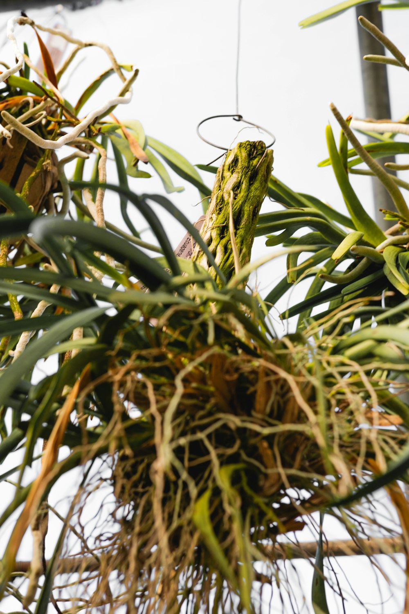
The bark piece has a width of 5.5 cm.
The long strap-shaped leaf at [351, 196] lies at a distance from the white aerial root at [30, 332] of about 42.2 cm.
The range from the camera to the white aerial root at [30, 332] is 85.8 cm.
Of the green leaf at [104, 245] and the bark piece, the shallower in depth is the green leaf.
The looped wire at [236, 119] has a depth from the camera of 97.8 cm.
The vector from the green leaf at [104, 245] to the looped wire at [236, 119] has a length of 42.7 cm.
